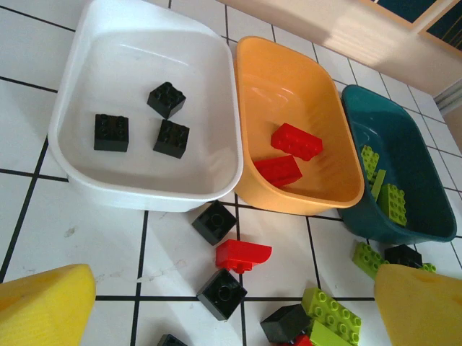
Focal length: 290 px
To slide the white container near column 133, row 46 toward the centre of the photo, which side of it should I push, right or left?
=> left
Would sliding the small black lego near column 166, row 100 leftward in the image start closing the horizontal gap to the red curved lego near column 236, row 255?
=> no
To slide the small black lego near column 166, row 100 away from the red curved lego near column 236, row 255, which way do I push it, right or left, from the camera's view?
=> left
